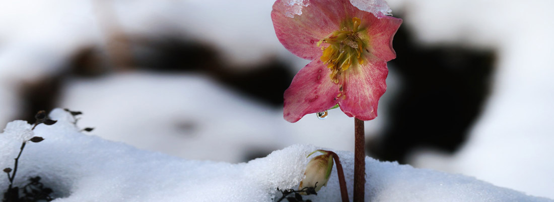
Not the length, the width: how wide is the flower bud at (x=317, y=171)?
1.1 cm.
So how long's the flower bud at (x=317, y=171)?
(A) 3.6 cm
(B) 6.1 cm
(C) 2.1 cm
(C) 2.1 cm
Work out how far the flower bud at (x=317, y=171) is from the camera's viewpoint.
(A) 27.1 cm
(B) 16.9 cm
(A) 27.1 cm
